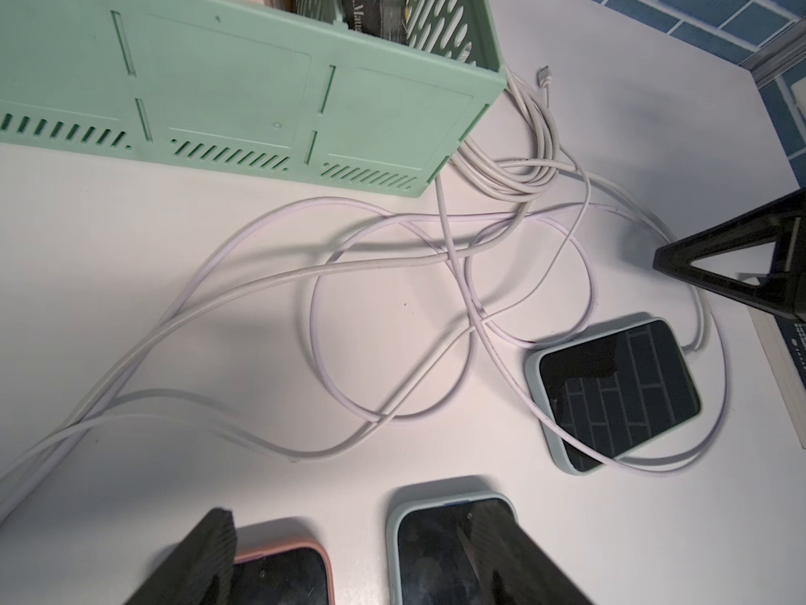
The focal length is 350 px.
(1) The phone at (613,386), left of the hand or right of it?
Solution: right
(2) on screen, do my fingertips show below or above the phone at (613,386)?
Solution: below
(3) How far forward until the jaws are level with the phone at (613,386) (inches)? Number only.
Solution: 5.1
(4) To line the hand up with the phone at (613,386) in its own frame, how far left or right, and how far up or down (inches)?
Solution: 7.0 to the right, then 2.5 down
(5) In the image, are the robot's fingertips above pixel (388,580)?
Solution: yes
